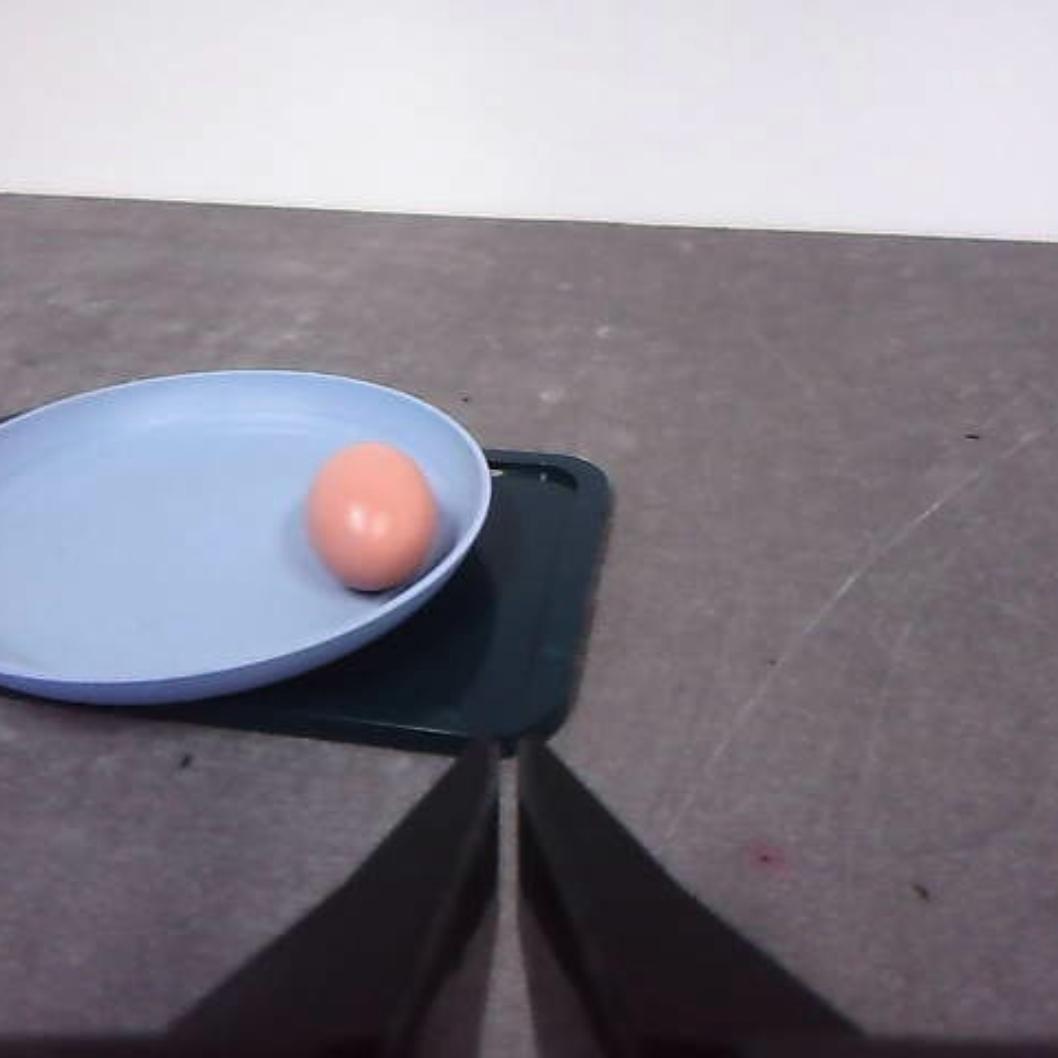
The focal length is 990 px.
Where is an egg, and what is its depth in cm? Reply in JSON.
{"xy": [369, 508], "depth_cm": 31.7}
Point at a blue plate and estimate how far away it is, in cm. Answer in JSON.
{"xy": [111, 549], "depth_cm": 36.0}
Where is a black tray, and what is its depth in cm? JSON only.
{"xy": [481, 666], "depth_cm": 31.2}
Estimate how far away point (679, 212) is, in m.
0.710
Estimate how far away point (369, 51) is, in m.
0.689
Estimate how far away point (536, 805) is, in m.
0.102
